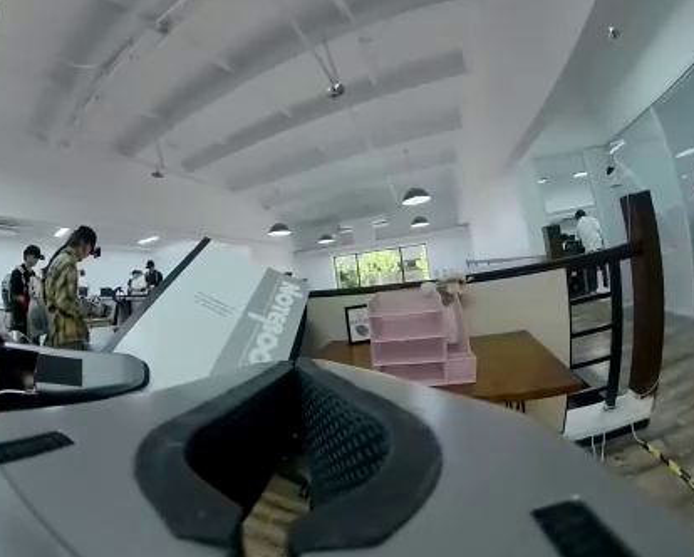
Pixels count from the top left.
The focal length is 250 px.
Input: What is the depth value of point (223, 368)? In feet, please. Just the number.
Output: 0.6
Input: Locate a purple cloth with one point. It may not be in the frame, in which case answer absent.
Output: absent
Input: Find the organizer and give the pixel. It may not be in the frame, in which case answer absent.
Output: (416, 338)
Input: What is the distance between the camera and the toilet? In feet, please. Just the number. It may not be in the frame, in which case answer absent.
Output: absent
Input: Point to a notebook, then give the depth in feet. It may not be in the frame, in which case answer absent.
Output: (208, 312), 0.7 feet
